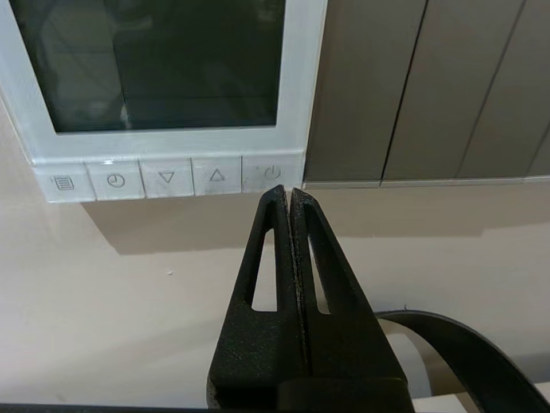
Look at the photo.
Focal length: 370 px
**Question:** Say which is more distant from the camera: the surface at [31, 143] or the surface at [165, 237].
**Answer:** The surface at [165, 237], by depth.

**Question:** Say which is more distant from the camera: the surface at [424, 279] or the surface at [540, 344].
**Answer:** The surface at [540, 344], by depth.

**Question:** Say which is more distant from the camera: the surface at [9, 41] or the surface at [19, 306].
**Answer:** The surface at [19, 306], by depth.

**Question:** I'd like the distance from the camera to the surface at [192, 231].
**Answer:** It's about 15.7 cm away.

